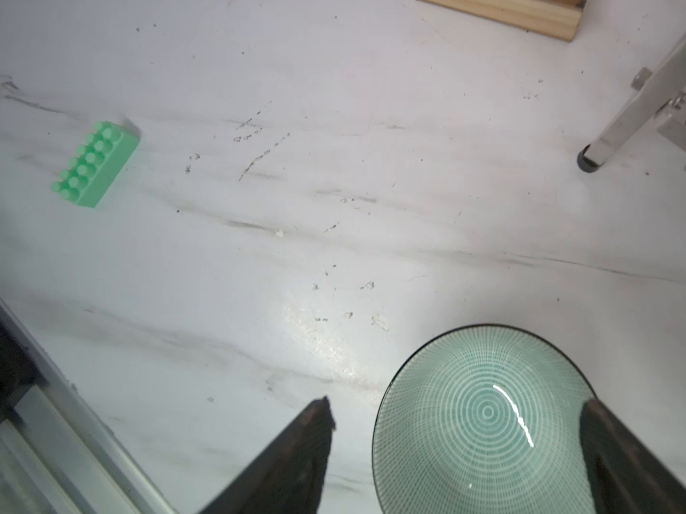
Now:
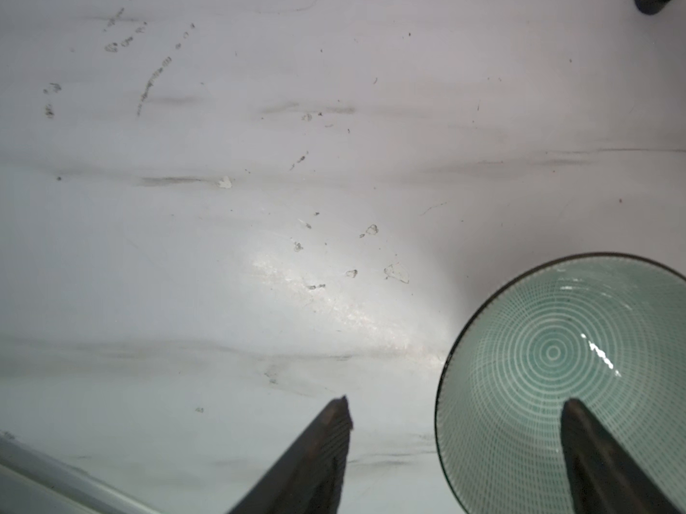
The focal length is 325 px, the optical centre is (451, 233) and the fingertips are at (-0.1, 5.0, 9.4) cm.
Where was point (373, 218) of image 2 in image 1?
[372, 277]
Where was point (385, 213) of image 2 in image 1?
[381, 274]
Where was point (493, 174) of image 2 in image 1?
[463, 261]
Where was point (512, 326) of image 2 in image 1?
[457, 381]
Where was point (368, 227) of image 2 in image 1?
[367, 283]
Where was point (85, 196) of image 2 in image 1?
[189, 226]
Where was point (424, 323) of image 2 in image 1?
[393, 366]
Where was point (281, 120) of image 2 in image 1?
[327, 199]
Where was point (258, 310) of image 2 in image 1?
[275, 329]
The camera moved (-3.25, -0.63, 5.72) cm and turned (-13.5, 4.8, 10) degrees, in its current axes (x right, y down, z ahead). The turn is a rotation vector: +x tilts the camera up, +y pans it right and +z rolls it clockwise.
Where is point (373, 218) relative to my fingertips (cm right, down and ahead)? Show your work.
Same point in image 1: (372, 277)
Lens distortion: small
With the camera's turn undone = (372, 277) rotated by (13.5, -4.8, -10) degrees = (346, 216)
Shift in x = 346 − 373 = -27 px
Pixels from centre = 346 − 451 = -105 px
Depth = (focal length × move right − pixels from centre × move ahead) / shift = (325 × (-3.25) − (-105) × 5.72) / (-27) = (-1056.25 − (-600.6)) / (-27) = -455.65 / (-27) = 16.9 cm
Right of the camera = (x − centre x) × depth / focal length = (373 − 451) × 16.9 / 325 = -4.1 cm
Down from the camera = (y − centre y) × depth / focal length = (218 − 233) × 16.9 / 325 = -0.8 cm
From the fingertips = (right, down, depth) − fingertips = (-4.1, -0.8, 16.9) − (-0.1, 5.0, 9.4) = (-4.0, -5.8, 7.5) cm
Would closing now pinch that exact spot? no
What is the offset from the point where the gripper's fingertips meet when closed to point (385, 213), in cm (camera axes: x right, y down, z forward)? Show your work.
Same point in image 1: (381, 274)
Lens distortion: small
With the camera's turn undone = (381, 274) rotated by (13.5, -4.8, -10) degrees = (354, 212)
Shift in x = 354 − 385 = -31 px
Pixels from centre = 354 − 451 = -97 px
Depth = (focal length × move right − pixels from centre × move ahead) / shift = (325 × (-3.25) − (-97) × 5.72) / (-31) = (-1056.25 − (-554.84)) / (-31) = -501.41 / (-31) = 16.2 cm
Right of the camera = (x − centre x) × depth / focal length = (385 − 451) × 16.2 / 325 = -3.3 cm
Down from the camera = (y − centre y) × depth / focal length = (213 − 233) × 16.2 / 325 = -1.0 cm
From the fingertips = (right, down, depth) − fingertips = (-3.3, -1.0, 16.2) − (-0.1, 5.0, 9.4) = (-3.2, -6.0, 6.8) cm
Would closing now pinch that exact spot? no
